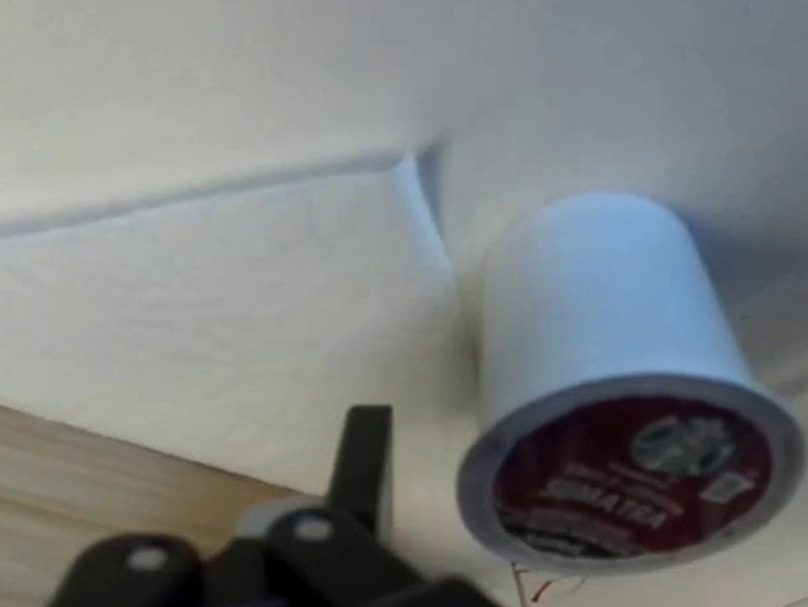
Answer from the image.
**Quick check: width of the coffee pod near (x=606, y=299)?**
Looks like 44 mm.

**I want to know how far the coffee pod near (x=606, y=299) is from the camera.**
Approximately 134 mm.

